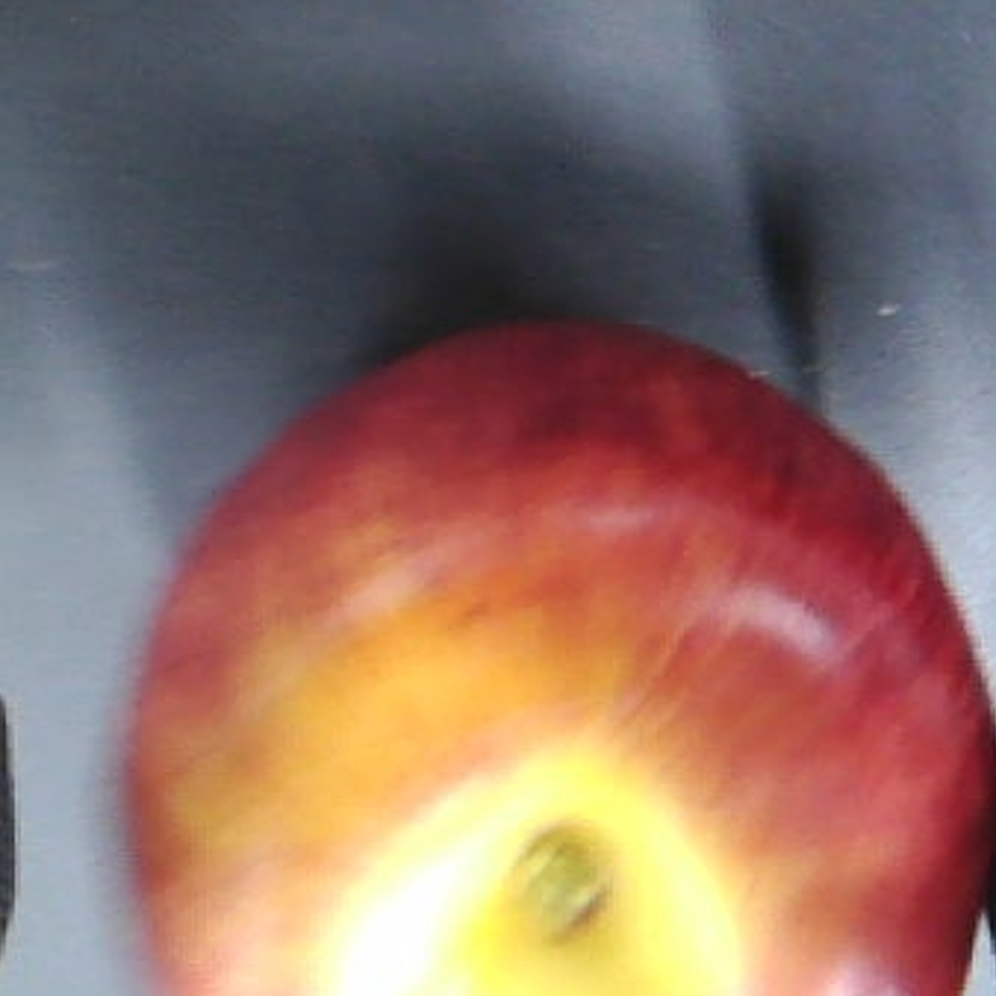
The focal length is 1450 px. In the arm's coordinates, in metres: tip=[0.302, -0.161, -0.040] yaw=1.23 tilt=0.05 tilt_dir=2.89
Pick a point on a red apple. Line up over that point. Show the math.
Red apple: pixel (579, 670)
Spot straight below the gripper: (531, 809)
Error right in the picture ≈ 0.004 m
Error up in the picture ≈ 0.016 m
Picture right, in the arm's axes = (cos(yaw), sin(yaw)) = (cos(1.23), sin(1.23)) = (0.334, 0.942)
Picture up, in the arm's axes = (-sin(yaw), cos(yaw)) = (-0.942, 0.334)
Move = error right × picture right + error up × picture up = 0.004 × (0.334, 0.942) + 0.016 × (-0.942, 0.334) = (-0.014, 0.009) m
Target = tip + move = (0.302, -0.161) + (-0.014, 0.009) = (0.288, -0.152) m
Length of the move = √((-0.014)² + 0.009²) = 0.017 m
Lined up before the move (within 0.02 m)? 0.017 < 0.02, so yes
